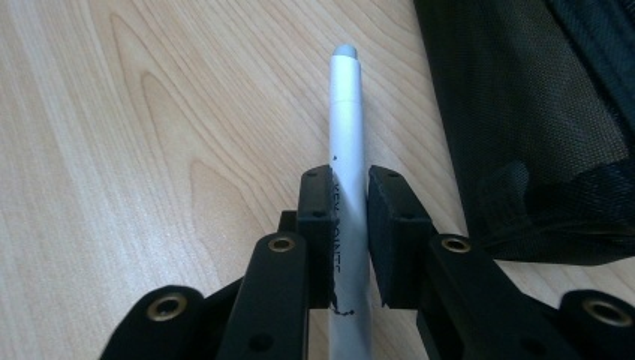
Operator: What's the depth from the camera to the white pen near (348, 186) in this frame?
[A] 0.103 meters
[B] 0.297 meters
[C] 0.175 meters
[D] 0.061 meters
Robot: [A] 0.103 meters
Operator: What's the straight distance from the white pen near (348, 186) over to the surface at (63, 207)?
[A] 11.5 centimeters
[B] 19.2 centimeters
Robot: [A] 11.5 centimeters
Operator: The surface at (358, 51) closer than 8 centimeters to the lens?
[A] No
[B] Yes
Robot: [A] No
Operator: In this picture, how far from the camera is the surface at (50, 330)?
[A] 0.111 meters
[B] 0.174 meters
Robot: [A] 0.111 meters
